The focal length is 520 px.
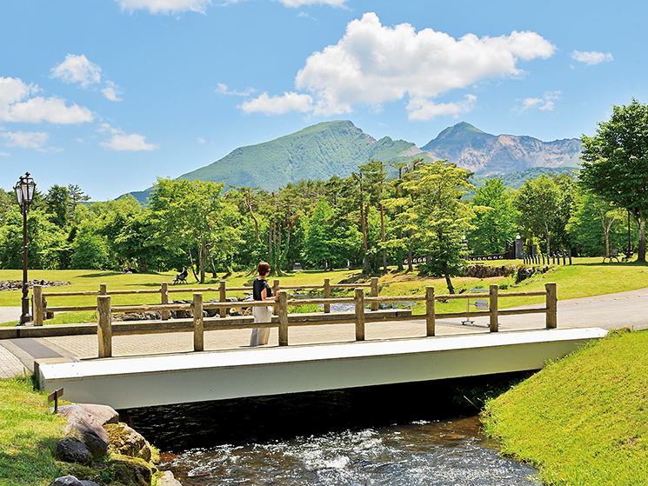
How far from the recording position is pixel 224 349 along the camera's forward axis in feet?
32.2

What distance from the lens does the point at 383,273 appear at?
51190mm

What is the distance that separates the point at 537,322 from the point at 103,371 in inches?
449

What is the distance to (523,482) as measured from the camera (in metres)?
7.23

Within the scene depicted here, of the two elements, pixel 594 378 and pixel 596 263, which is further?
pixel 596 263

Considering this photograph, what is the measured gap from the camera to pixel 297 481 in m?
7.27

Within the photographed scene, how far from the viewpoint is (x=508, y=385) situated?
36.3 ft

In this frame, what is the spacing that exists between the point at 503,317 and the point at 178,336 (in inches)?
415

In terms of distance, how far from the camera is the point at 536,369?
11.1m

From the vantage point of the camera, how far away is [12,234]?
6322cm

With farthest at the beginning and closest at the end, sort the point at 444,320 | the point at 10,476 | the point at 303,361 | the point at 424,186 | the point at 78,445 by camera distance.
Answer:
the point at 424,186, the point at 444,320, the point at 303,361, the point at 78,445, the point at 10,476

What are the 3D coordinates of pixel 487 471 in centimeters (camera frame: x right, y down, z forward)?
(240, 335, 759)

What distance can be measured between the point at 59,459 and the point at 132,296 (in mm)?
24973

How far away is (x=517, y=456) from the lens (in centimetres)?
810

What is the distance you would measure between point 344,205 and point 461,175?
23468 millimetres

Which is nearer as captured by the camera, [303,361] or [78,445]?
[78,445]

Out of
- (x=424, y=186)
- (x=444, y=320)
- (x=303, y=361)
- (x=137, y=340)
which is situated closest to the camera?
(x=303, y=361)

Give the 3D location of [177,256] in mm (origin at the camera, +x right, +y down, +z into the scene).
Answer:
(-18519, 1652, 65545)

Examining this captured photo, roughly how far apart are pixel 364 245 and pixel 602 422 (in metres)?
49.3

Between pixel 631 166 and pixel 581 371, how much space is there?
103 ft

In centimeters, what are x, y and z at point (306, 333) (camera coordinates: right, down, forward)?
(-44, 229, 1311)

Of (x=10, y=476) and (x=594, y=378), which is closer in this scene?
(x=10, y=476)

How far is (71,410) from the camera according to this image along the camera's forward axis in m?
7.16
